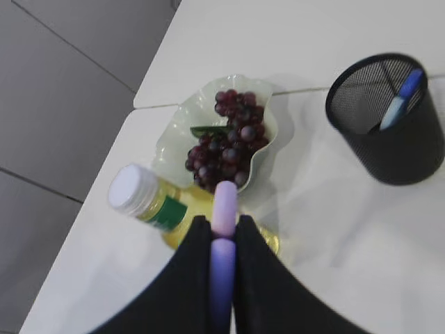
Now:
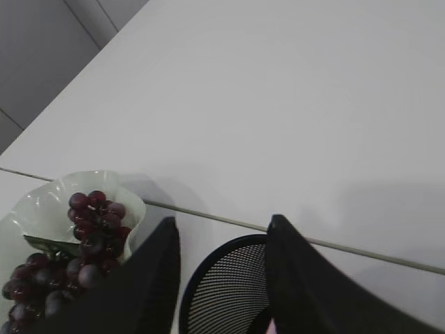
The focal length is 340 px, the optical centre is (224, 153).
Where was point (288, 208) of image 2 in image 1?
hidden
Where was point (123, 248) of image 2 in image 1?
[263, 116]
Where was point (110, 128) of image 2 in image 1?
[215, 55]
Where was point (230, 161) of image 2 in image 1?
[325, 47]
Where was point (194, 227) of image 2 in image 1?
[306, 100]
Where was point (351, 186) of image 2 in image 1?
[433, 35]
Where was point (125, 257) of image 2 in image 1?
[266, 121]
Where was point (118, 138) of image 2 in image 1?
[224, 60]
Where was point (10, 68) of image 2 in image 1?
[108, 37]
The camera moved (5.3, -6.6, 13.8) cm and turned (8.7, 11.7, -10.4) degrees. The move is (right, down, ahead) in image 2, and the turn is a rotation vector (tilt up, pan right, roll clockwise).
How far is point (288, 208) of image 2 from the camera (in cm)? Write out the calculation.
In image 1: hidden, so can't triangulate
Estimated depth ≈ 33.0 cm
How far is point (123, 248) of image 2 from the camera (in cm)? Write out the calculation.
In image 1: (263, 116)
Lens distortion: small
With the camera's turn undone = (263, 116) rotated by (-8.7, -11.7, 10.4) degrees = (195, 169)
Disparity in y = 169 - 248 = -79 px
Pixels from centre = 169 - 153 = 16 px
Depth = (focal length × move down - pixels from centre × move ahead) / disparity = (340 × (-6.6) - 16 × 13.8) / (-79) = (-2244 - 220.8) / (-79) = -2464.8 / (-79) = 31.2 cm
